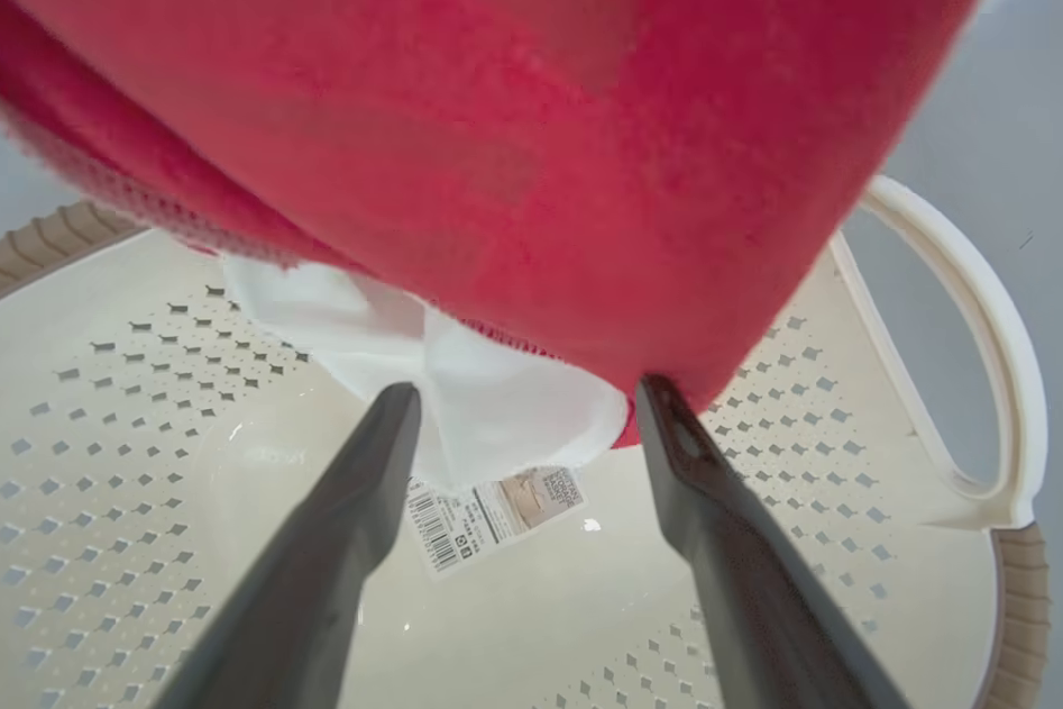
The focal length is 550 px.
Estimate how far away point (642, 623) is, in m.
0.23
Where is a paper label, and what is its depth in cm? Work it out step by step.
Position in the image: (491, 517)
Edge pixels: (419, 533), (572, 474)
Size in pixels = sqrt((572 - 419)^2 + (533 - 474)^2) = 164 px
Physical size: about 7.0 cm
Depth = focal length * physical size / size in pixels = 550 * 7.0 / 164 = 23.5 cm
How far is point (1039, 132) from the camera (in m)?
0.33
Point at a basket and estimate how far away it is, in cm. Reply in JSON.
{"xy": [54, 445], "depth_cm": 16.1}
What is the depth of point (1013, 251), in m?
0.31
